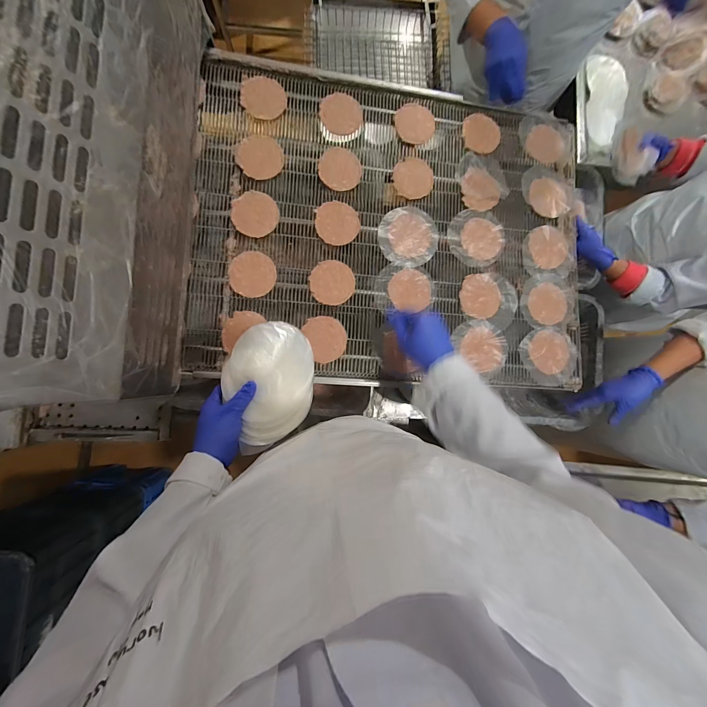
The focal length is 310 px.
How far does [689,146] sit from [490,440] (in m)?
1.10

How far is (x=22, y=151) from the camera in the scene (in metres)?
0.29

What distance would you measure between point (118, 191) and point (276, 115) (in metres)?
0.40

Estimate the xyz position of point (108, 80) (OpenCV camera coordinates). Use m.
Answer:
(-0.281, -0.313, 0.354)

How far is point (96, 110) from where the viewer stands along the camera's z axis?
1.121 feet

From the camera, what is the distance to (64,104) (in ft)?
1.04

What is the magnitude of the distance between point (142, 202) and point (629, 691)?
550mm

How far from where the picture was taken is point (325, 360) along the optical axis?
0.58 m

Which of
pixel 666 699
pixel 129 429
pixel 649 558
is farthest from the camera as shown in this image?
pixel 129 429

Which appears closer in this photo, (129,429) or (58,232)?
(58,232)

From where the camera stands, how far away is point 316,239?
0.60m

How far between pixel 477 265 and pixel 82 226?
24.88 inches

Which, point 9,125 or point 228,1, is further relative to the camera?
point 228,1

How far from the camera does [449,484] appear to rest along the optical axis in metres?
0.19

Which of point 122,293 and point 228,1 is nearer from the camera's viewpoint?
point 122,293

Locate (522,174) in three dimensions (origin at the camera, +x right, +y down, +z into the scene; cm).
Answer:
(37.1, -39.3, 67.5)

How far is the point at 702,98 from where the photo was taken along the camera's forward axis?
3.209 feet

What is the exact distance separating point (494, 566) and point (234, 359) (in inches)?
16.28

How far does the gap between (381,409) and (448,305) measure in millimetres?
542

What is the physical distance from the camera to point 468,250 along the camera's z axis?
2.103ft

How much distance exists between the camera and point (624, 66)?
3.313 feet

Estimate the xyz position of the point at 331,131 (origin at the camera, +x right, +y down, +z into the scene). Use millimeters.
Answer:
(-45, -446, 621)

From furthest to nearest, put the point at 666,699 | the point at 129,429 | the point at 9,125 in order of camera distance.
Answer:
the point at 129,429 → the point at 9,125 → the point at 666,699
